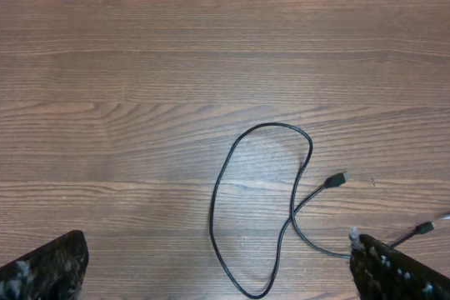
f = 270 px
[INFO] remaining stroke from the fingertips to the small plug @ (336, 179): 28.4 centimetres.
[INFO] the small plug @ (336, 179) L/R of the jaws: Right.
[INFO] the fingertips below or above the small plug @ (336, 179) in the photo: Below.
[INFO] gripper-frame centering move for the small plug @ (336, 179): Right: 17.6 centimetres and down: 15.1 centimetres.
